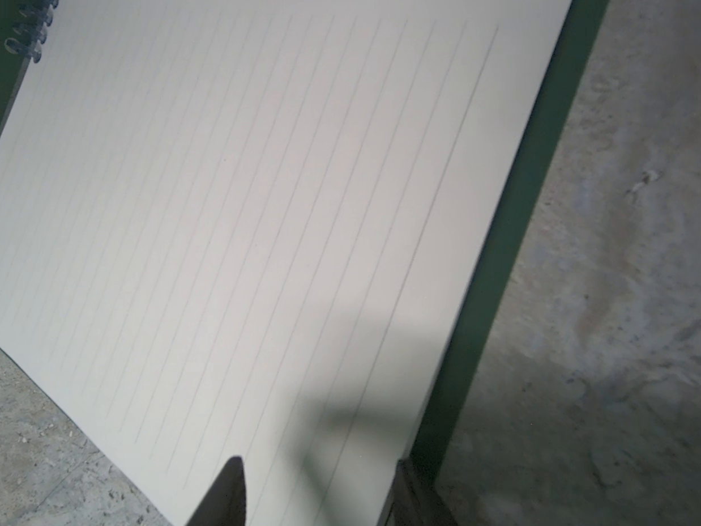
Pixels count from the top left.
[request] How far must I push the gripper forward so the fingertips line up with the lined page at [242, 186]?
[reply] 2.9 in.
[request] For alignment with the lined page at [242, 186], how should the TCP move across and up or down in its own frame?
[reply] Left: 1.1 in, up: 1.9 in.
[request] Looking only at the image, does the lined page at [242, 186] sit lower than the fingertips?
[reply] Nope.
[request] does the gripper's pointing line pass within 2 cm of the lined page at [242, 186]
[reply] Nope.
